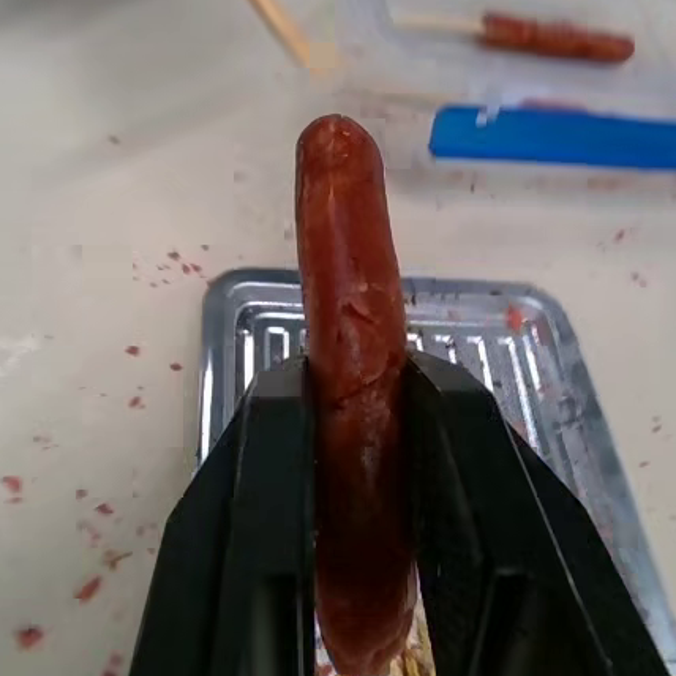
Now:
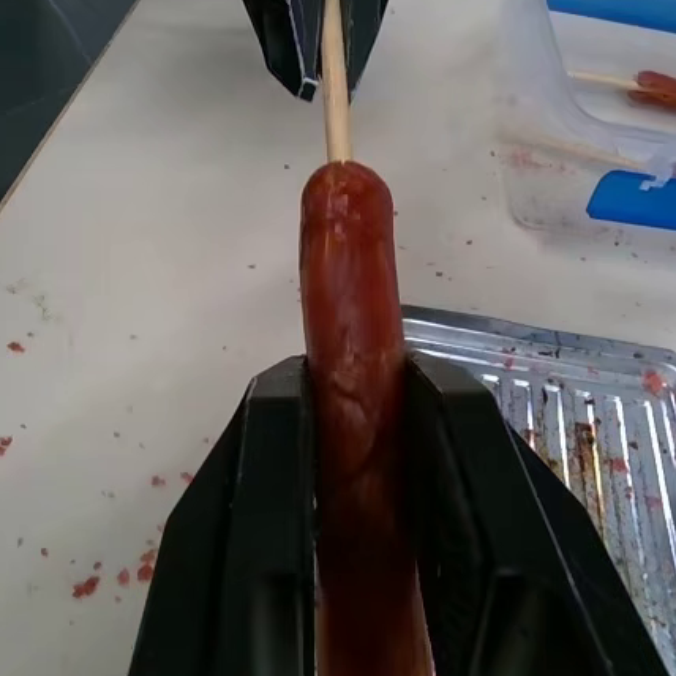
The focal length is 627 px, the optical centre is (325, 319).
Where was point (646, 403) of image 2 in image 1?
[508, 340]
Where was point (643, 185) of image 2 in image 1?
[479, 119]
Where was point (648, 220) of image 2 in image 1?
[491, 155]
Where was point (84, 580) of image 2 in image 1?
out of view
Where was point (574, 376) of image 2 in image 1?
[433, 322]
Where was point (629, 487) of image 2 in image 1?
hidden
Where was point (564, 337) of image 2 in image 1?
[419, 282]
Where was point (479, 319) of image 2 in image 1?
hidden
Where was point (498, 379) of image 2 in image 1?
hidden
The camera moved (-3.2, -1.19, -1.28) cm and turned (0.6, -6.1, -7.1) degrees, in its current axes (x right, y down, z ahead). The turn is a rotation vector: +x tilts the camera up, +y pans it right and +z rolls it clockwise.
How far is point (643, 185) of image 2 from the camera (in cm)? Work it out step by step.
In image 1: (479, 119)
Lens distortion: small
Without the rotation = (479, 119) rotated by (-0.6, 6.1, 7.1) degrees = (575, 145)
Disparity in x = 575 − 643 = -68 px
Pixels from centre = 575 − 325 = 250 px
Depth = (focal length × move right − pixels from centre × move ahead) ÷ disparity = (627 × (-3.2) − 250 × (-1.28)) ÷ (-68) = (-2006.4 − (-320)) ÷ (-68) = -1686.4 ÷ (-68) = 24.8 cm
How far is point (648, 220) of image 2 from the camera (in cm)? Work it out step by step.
In image 1: (491, 155)
Lens distortion: small
Without the rotation = (491, 155) rotated by (-0.6, 6.1, 7.1) degrees = (584, 183)
Disparity in x = 584 − 648 = -64 px
Pixels from centre = 584 − 325 = 259 px
Depth = (focal length × move right − pixels from centre × move ahead) ÷ disparity = (627 × (-3.2) − 259 × (-1.28)) ÷ (-64) = (-2006.4 − (-331.52)) ÷ (-64) = -1674.88 ÷ (-64) = 26.2 cm
